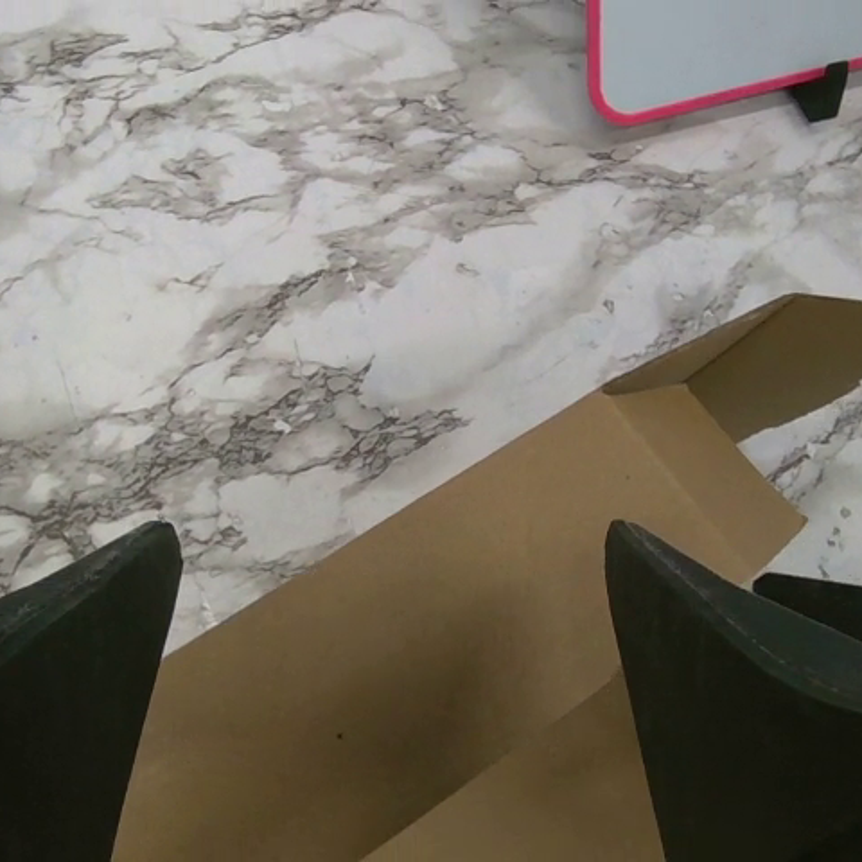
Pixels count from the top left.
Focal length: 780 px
Sliding the cardboard near (406, 668) over to the whiteboard near (686, 54) would move it in the image in this vertical direction: up.
from the camera's view, the cardboard near (406, 668) is, relative to the whiteboard near (686, 54), on the left.
toward the cardboard near (406, 668), the camera-relative depth direction for the whiteboard near (686, 54): closer
